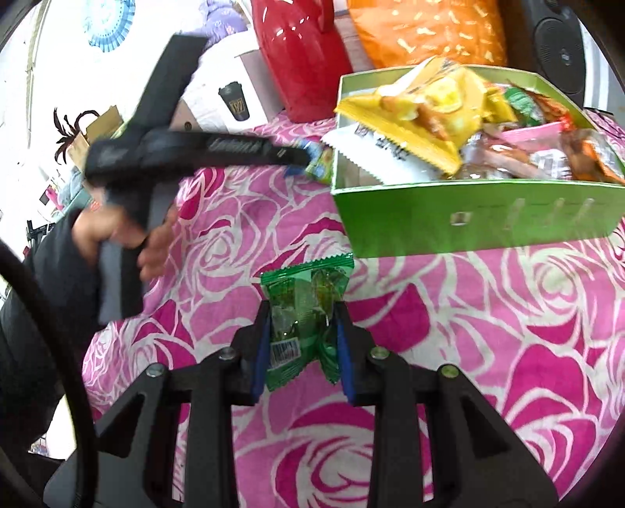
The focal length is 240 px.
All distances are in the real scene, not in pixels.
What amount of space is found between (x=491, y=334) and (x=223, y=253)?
0.223m

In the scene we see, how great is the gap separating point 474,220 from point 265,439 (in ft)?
0.590

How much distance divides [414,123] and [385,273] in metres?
0.096

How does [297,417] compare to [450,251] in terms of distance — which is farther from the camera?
[450,251]

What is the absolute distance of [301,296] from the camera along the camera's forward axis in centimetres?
11.3

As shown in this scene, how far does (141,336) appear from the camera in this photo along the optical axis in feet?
0.625

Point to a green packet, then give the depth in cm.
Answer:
(301,309), 11.1 cm

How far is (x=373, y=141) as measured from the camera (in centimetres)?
13.5

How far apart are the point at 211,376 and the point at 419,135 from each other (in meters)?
0.137

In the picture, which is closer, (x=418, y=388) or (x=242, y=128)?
(x=418, y=388)

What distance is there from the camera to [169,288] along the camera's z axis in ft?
0.722

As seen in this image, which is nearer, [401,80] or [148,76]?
[401,80]

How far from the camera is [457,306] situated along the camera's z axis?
120 millimetres

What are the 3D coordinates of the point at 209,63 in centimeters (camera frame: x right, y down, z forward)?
(-20.3, -40.2, 38.8)

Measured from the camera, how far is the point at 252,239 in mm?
216

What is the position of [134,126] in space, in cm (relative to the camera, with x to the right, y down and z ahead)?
(-9.9, -7.1, 10.3)

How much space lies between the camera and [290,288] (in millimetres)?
115

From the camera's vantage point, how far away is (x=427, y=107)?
9.2 centimetres
